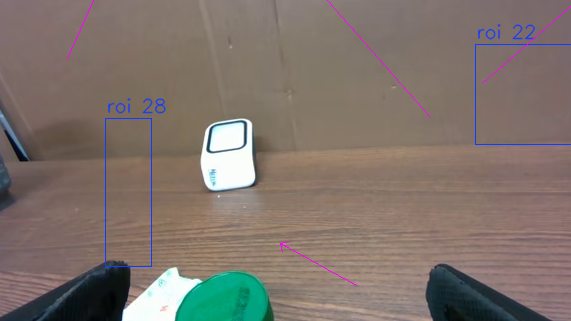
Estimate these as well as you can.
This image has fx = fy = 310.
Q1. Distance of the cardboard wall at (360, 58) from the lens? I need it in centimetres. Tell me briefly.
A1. Roughly 55.0 centimeters from the viewpoint.

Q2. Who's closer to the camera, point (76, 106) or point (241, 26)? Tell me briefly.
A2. I'd say point (241, 26).

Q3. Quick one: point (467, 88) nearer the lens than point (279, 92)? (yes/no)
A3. yes

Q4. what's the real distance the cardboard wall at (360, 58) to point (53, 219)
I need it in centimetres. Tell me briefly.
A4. roughly 61.0 centimeters

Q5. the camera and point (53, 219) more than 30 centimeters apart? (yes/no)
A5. yes

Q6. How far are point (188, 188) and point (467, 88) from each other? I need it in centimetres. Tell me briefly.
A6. It's about 51.5 centimeters.

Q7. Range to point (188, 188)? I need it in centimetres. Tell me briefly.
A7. I'd say 56.9 centimeters.

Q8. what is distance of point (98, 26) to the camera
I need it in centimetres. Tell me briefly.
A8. Maybe 65.7 centimeters.

